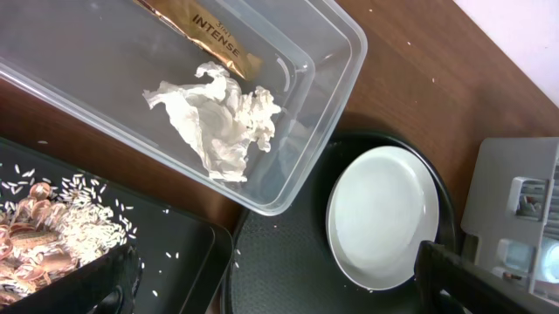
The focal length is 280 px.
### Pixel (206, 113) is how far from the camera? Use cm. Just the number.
26.2

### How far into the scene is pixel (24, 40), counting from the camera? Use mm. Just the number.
236

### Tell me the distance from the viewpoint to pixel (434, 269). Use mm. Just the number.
84

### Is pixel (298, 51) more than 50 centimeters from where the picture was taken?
nope

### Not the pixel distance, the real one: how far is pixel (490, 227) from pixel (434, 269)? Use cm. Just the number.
44.5

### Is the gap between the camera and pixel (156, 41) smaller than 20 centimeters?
nope

